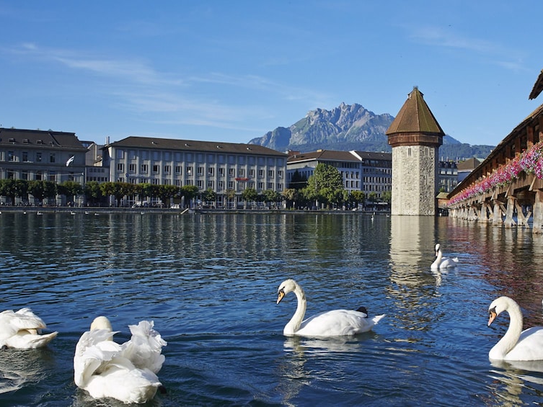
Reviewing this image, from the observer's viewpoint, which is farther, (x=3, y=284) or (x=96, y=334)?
(x=3, y=284)

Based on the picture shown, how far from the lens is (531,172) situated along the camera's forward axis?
26.9 meters

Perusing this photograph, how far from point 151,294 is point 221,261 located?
25.5 ft

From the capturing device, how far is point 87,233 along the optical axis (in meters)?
41.0

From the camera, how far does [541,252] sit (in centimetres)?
2338

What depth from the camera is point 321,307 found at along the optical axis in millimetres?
12370

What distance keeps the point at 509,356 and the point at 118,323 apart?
6.30 m

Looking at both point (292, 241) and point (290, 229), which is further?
point (290, 229)

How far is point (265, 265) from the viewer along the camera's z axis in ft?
67.0

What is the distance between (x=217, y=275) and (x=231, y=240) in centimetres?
1637

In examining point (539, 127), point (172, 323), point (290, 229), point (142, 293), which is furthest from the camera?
point (290, 229)

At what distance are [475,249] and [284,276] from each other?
1204cm

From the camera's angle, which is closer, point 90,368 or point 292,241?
point 90,368

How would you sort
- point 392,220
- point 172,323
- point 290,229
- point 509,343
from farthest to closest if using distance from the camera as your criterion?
point 392,220 > point 290,229 > point 172,323 > point 509,343

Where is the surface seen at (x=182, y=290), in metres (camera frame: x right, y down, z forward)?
(-2.05, 2.01, 14.72)

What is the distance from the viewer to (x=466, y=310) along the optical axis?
11622 mm

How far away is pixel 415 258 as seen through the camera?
22.9 meters

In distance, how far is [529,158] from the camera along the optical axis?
26295 millimetres

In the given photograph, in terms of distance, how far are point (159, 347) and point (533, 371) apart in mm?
4494

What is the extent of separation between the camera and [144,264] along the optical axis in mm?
20749

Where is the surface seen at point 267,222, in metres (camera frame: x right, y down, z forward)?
(-0.37, 2.05, 67.13)

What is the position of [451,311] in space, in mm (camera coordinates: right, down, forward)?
(3294, 1977, 11516)

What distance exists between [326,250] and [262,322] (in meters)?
16.7
